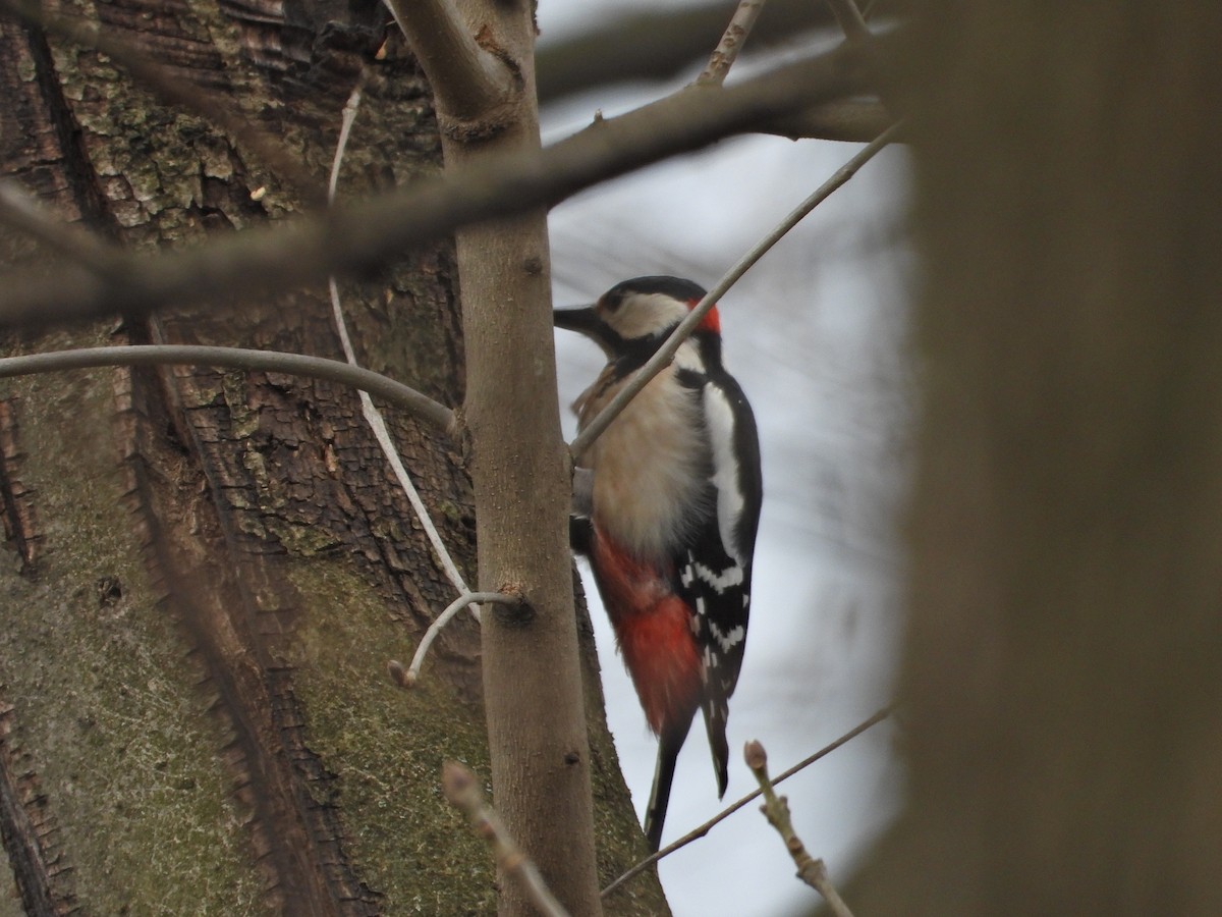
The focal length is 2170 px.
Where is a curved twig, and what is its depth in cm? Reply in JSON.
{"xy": [719, 292], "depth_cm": 71.3}
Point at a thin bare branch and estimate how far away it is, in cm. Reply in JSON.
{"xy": [366, 402], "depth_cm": 81.9}
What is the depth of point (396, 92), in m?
0.91
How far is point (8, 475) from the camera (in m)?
0.80
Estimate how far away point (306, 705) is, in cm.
77.6
